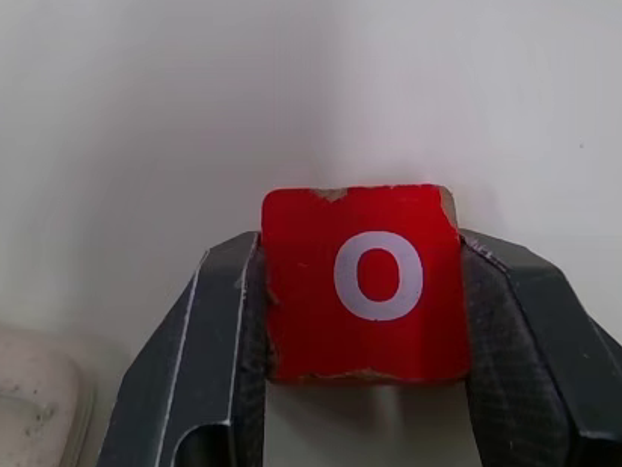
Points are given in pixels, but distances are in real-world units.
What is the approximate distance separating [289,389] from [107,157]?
0.192 feet

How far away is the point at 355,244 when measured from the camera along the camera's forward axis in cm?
9.7

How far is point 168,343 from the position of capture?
2.74 inches

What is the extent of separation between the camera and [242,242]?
9.5 centimetres

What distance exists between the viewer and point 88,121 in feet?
0.396

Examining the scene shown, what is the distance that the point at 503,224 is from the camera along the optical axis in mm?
112

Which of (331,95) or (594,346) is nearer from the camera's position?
(594,346)

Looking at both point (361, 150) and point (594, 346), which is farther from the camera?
point (361, 150)

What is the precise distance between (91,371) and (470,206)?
74 mm

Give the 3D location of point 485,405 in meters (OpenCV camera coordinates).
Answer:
(0.024, 0.023, 0.085)

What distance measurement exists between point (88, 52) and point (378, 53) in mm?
63

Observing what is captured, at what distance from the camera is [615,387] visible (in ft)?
0.215

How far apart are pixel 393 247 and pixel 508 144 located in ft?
0.119

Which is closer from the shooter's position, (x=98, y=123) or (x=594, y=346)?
(x=594, y=346)

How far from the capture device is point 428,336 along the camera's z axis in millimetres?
91

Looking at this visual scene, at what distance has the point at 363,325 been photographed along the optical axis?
0.302 ft

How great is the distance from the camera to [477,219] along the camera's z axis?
0.367 ft

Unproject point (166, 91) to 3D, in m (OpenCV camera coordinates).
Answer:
(-0.030, -0.030, 0.123)

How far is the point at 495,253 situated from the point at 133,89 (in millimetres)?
80

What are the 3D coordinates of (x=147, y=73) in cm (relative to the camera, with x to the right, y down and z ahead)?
(-3.5, -3.4, 12.4)
